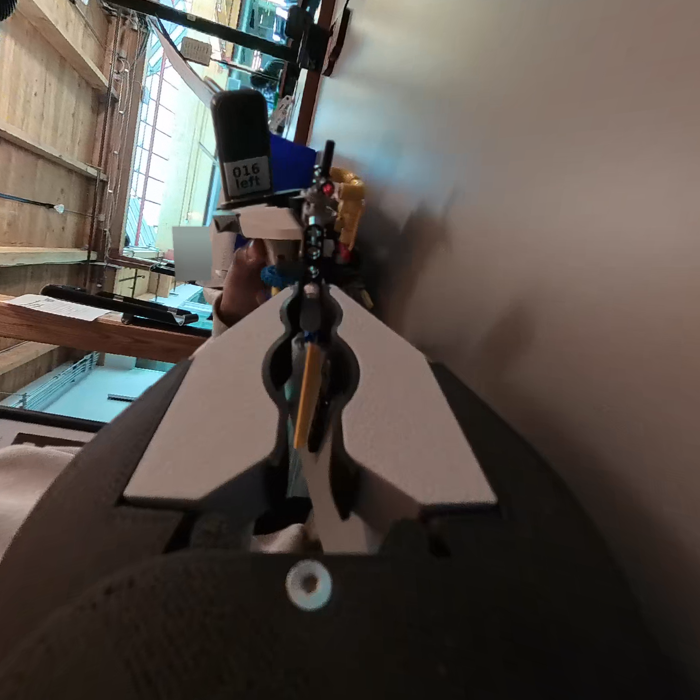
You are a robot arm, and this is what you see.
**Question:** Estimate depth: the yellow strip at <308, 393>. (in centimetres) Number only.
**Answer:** 19.0

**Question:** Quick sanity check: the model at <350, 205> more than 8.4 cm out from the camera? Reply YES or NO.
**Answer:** YES

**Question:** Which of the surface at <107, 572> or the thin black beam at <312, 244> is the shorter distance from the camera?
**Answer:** surface at <107, 572>

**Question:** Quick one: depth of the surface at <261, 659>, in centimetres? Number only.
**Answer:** 4.6

